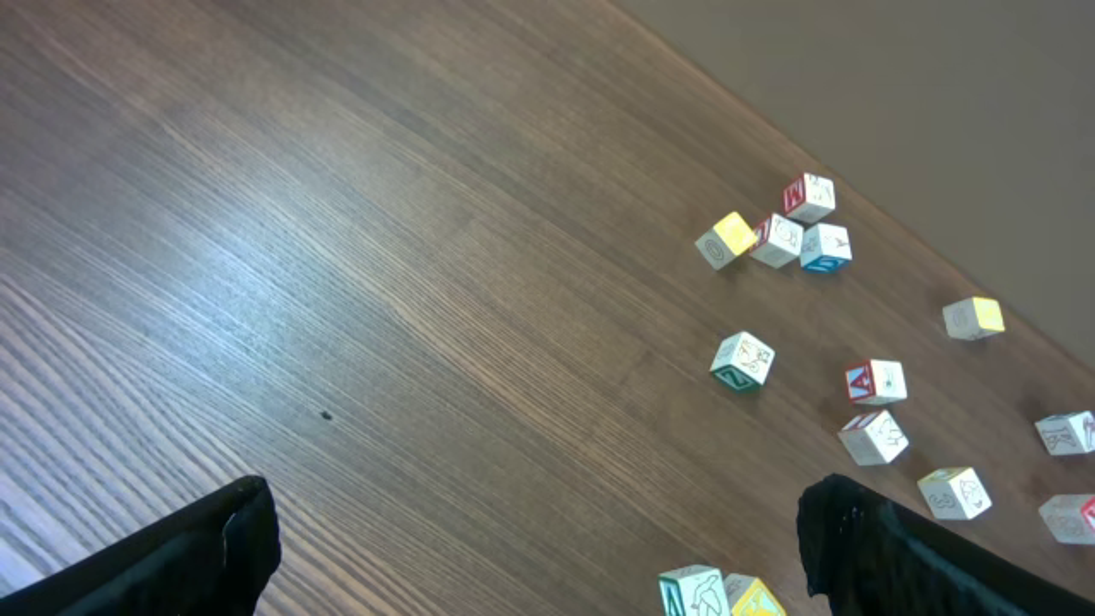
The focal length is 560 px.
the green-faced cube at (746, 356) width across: 3.9 centimeters
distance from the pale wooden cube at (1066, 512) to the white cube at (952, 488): 12.9 centimeters
